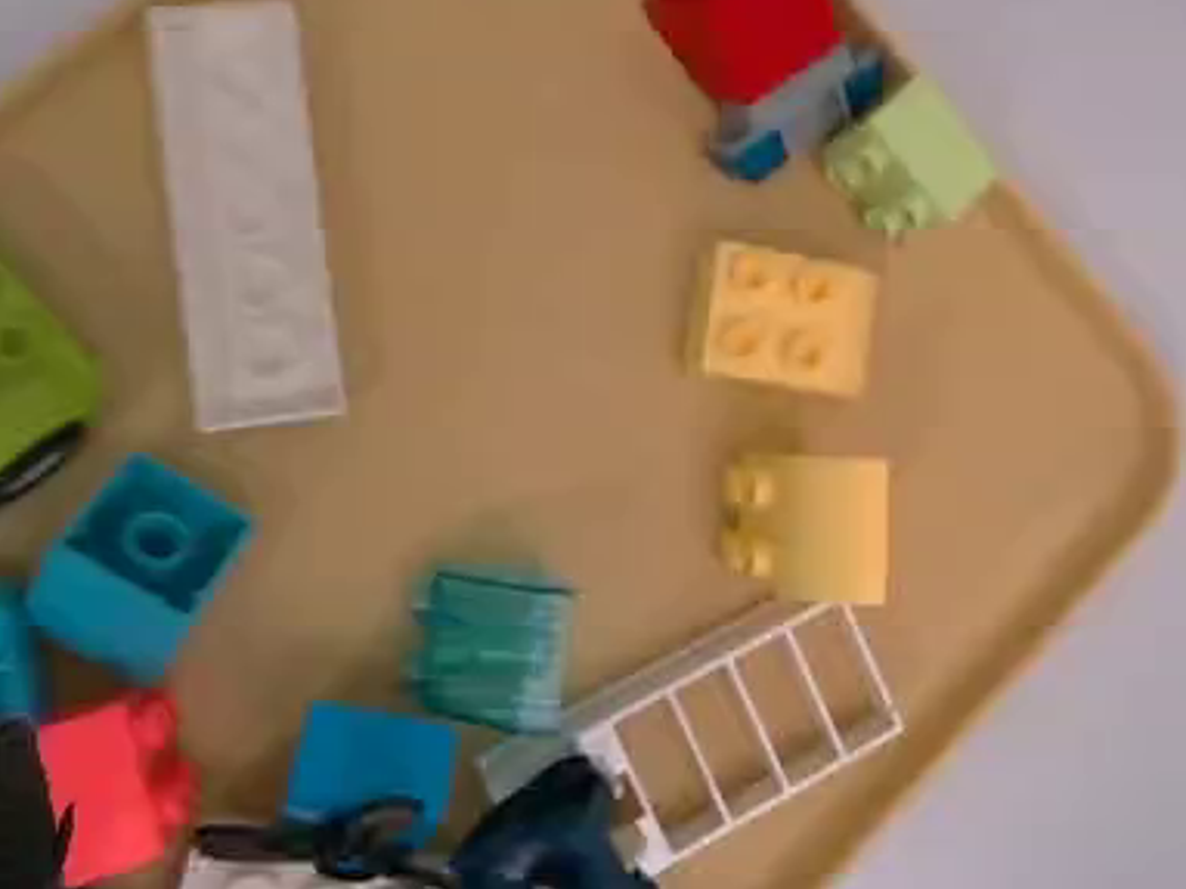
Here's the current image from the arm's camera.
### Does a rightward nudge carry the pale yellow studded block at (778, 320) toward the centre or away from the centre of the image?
away from the centre

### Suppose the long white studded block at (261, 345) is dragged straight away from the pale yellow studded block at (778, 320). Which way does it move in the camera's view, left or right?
left

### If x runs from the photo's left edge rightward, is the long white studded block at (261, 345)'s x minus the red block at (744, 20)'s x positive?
no

